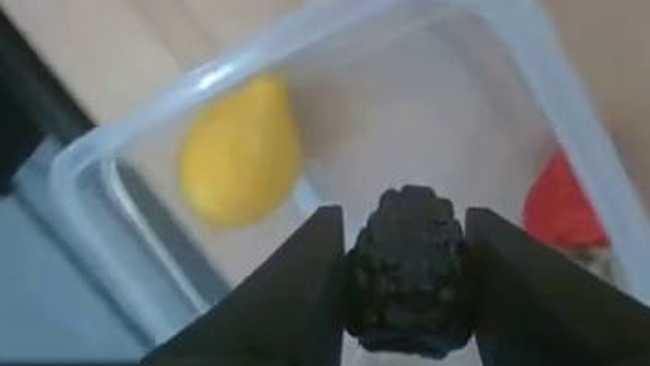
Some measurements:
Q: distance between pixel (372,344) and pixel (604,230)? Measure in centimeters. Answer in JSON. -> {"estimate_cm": 9.8}
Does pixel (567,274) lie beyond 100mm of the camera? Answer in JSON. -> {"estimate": false}
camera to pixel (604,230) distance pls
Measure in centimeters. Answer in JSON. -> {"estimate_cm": 16.5}
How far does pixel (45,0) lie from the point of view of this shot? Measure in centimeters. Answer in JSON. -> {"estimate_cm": 25.5}
